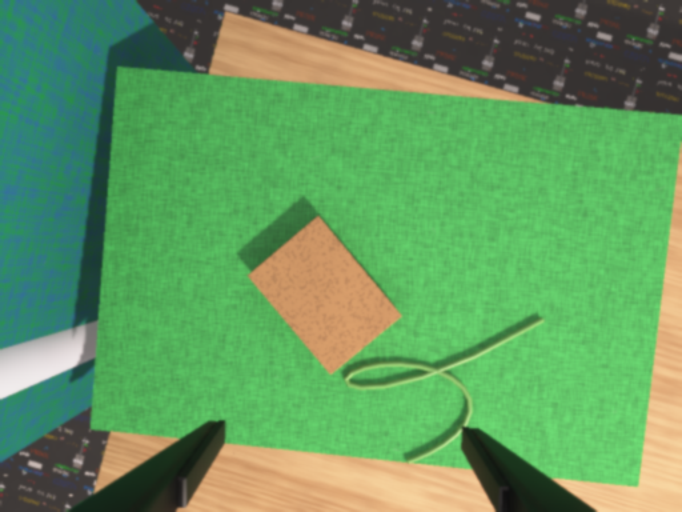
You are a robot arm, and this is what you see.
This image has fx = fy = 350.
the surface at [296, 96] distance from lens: 39.5 cm
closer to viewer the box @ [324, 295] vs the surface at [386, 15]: the box @ [324, 295]
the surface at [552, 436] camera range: 40.0 cm
